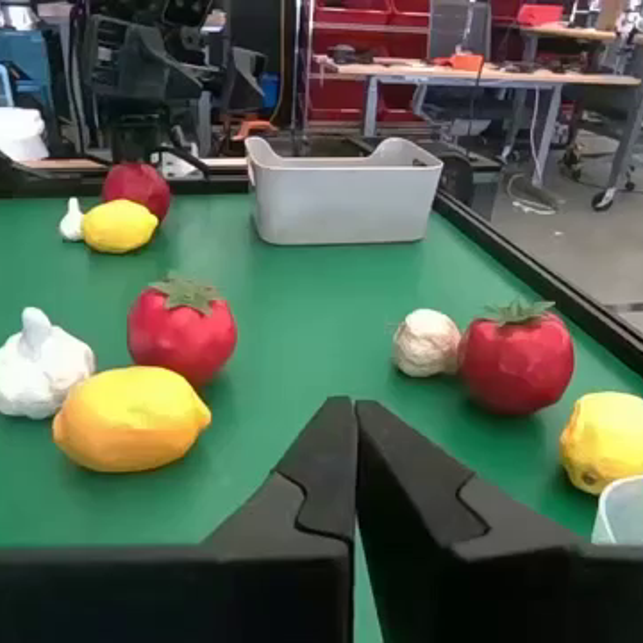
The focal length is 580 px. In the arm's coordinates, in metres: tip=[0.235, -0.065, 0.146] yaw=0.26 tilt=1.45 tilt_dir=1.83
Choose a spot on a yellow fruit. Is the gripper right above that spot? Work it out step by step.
Yellow fruit: pixel (133, 418)
Going straight down, the gripper lands: below the image
Offset right in the image ≈ -0.089 m
Offset up in the image ≈ 0.145 m
Image right, in the arm's axes = (cos(yaw), sin(yaw)) = (cos(0.26), sin(0.26)) = (0.966, 0.257)
Image up, in the arm's axes = (-sin(yaw), cos(yaw)) = (-0.257, 0.966)
Move = offset right × image right + offset up × image up = -0.089 × (0.966, 0.257) + 0.145 × (-0.257, 0.966) = (-0.123, 0.117) m
Target = tip + move = (0.235, -0.065) + (-0.123, 0.117) = (0.112, 0.052) m
Distance to move = √((-0.123)² + 0.117²) = 0.170 m
Lined up (within 0.02 m)? 0.170 ≥ 0.02, so no
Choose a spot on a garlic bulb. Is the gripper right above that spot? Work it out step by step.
Garlic bulb: pixel (427, 338)
Going straight down, the gripper lands: below the image
Offset right in the image ≈ 0.078 m
Offset up in the image ≈ 0.243 m
Image right, in the arm's axes = (cos(yaw), sin(yaw)) = (cos(0.26), sin(0.26)) = (0.966, 0.257)
Image up, in the arm's axes = (-sin(yaw), cos(yaw)) = (-0.257, 0.966)
Move = offset right × image right + offset up × image up = 0.078 × (0.966, 0.257) + 0.243 × (-0.257, 0.966) = (0.013, 0.255) m
Target = tip + move = (0.235, -0.065) + (0.013, 0.255) = (0.248, 0.190) m
Distance to move = √(0.013² + 0.255²) = 0.255 m
Lined up (within 0.02 m)? 0.255 ≥ 0.02, so no
